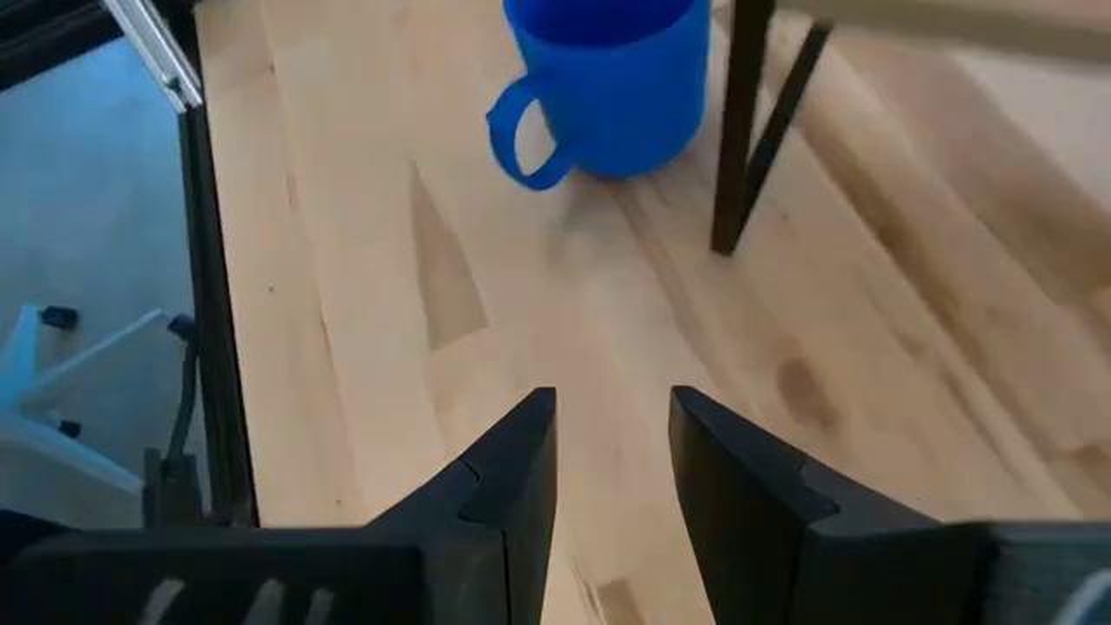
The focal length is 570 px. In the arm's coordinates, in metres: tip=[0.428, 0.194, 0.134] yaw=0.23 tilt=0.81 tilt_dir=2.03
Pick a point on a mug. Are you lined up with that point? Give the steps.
Mug: pixel (615, 52)
Where the gripper would land, going straight down: (673, 491)
Error right in the picture ≈ -0.004 m
Error up in the picture ≈ 0.151 m
Picture right, in the arm's axes = (cos(yaw), sin(yaw)) = (cos(0.23), sin(0.23)) = (0.974, 0.228)
Picture up, in the arm's axes = (-sin(yaw), cos(yaw)) = (-0.228, 0.974)
Move = error right × picture right + error up × picture up = -0.004 × (0.974, 0.228) + 0.151 × (-0.228, 0.974) = (-0.038, 0.146) m
Goal = tip + move = (0.428, 0.194) + (-0.038, 0.146) = (0.390, 0.340) m
Distance to move = √((-0.038)² + 0.146²) = 0.151 m
Lined up (within 0.02 m)? 0.151 ≥ 0.02, so no
